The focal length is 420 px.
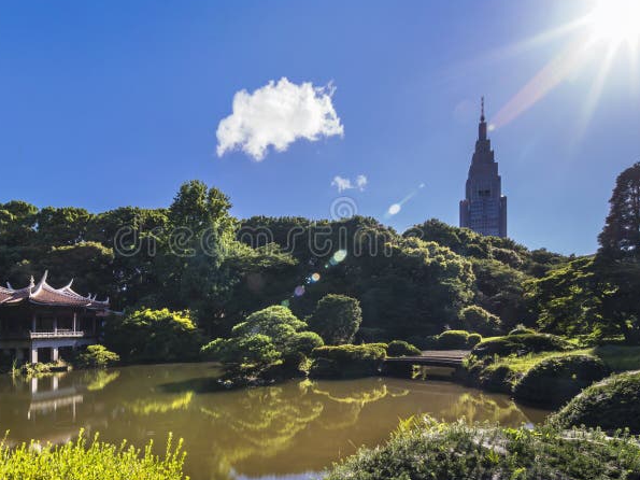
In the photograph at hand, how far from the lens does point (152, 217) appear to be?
118 feet

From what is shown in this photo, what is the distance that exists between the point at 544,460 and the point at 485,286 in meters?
31.3

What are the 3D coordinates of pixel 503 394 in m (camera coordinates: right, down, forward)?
(6.07, 5.15, 14.99)

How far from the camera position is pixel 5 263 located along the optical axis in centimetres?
2921

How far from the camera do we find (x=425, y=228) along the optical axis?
148 feet

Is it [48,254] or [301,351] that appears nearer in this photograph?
[301,351]

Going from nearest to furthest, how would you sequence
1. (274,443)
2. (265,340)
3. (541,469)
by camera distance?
(541,469), (274,443), (265,340)

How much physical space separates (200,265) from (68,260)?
34.9ft

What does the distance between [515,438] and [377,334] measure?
21.7 m

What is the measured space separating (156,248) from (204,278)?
661 centimetres

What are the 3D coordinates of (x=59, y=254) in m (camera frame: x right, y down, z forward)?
(-19.08, 1.09, 29.04)

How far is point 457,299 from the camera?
26933mm

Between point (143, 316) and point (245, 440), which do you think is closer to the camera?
point (245, 440)

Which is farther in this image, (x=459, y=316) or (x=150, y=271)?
(x=150, y=271)

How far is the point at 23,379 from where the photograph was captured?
58.5 ft

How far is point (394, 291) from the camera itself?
27371mm

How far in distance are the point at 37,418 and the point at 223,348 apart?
671cm

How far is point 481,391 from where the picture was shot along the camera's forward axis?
1577 centimetres

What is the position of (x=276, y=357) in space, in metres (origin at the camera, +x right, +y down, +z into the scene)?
(-1.85, 4.92, 17.65)

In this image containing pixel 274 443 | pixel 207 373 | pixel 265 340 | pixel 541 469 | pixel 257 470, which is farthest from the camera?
pixel 207 373

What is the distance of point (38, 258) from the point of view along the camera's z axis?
2973 centimetres

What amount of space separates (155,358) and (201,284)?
5657mm

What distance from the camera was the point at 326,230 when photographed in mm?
31384
